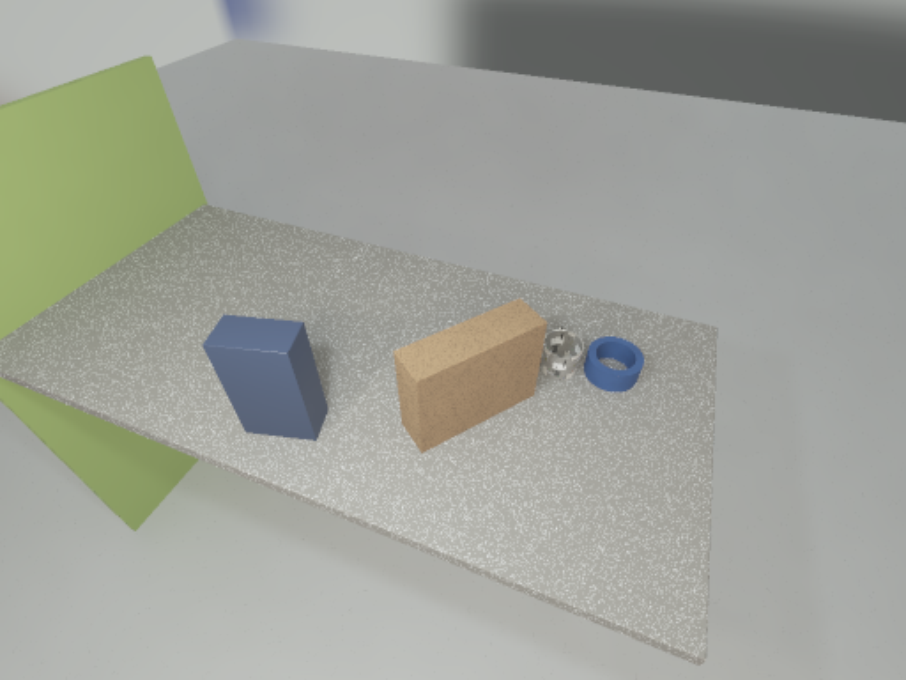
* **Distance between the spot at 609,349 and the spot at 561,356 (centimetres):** 13.6 centimeters
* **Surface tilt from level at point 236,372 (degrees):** 90°
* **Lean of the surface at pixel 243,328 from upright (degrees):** 90°
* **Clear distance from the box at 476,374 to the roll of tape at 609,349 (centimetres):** 11.8 centimeters
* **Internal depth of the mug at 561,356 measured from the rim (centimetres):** 6.5 centimeters
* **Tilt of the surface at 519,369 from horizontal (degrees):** 90°
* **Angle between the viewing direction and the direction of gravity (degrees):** 45°
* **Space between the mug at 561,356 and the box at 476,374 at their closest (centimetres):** 4.7 centimeters
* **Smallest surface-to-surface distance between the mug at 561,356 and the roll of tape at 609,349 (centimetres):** 1.2 centimeters
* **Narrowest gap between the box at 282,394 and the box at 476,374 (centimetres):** 14.2 centimeters
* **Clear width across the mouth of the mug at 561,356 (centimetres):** 7.2 centimeters
